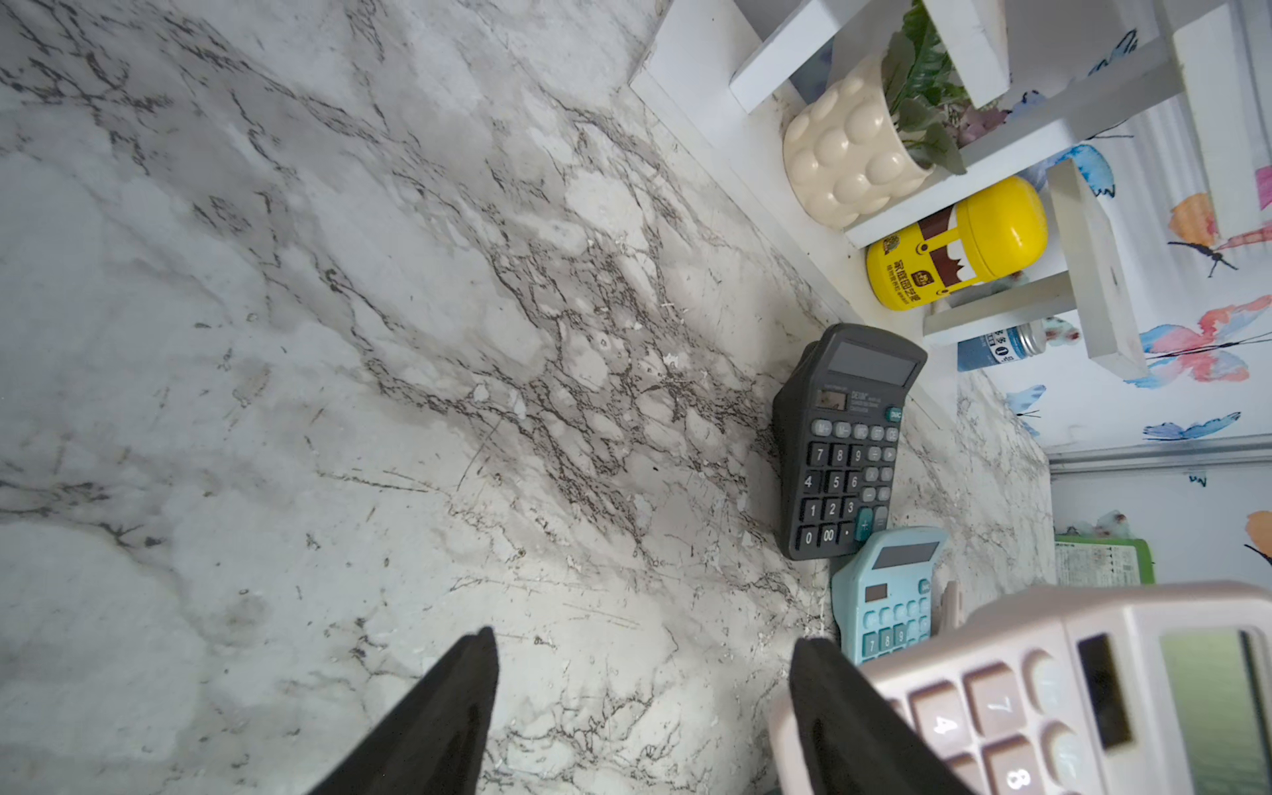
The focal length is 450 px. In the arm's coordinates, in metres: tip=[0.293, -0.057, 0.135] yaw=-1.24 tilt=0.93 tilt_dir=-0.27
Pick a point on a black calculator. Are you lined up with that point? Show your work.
Black calculator: at (841, 399)
Going straight down, the gripper lands at: (465, 594)
Offset right in the picture ≈ 0.216 m
Offset up in the picture ≈ 0.103 m
Picture right, in the arm's axes = (cos(yaw), sin(yaw)) = (cos(-1.24), sin(-1.24)) = (0.325, -0.946)
Picture up, in the arm's axes = (-sin(yaw), cos(yaw)) = (0.946, 0.325)
Move = offset right × picture right + offset up × picture up = 0.216 × (0.325, -0.946) + 0.103 × (0.946, 0.325) = (0.168, -0.171) m
New position = tip + move = (0.293, -0.057) + (0.168, -0.171) = (0.461, -0.228) m
Distance to move = √(0.168² + (-0.171)²) = 0.240 m
Lined up (within 0.02 m)? 0.240 ≥ 0.02, so no
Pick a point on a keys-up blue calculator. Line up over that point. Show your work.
Keys-up blue calculator: at (881, 589)
Going straight down, the gripper lands at: (465, 594)
Offset right in the picture ≈ 0.297 m
Offset up in the picture ≈ -0.016 m
Picture right, in the arm's axes = (cos(yaw), sin(yaw)) = (cos(-1.24), sin(-1.24)) = (0.325, -0.946)
Picture up, in the arm's axes = (-sin(yaw), cos(yaw)) = (0.946, 0.325)
Move = offset right × picture right + offset up × picture up = 0.297 × (0.325, -0.946) + (-0.016) × (0.946, 0.325) = (0.081, -0.286) m
New position = tip + move = (0.293, -0.057) + (0.081, -0.286) = (0.374, -0.343) m
Distance to move = √(0.081² + (-0.286)²) = 0.297 m
Lined up before moving (within 0.02 m)? 0.297 ≥ 0.02, so no
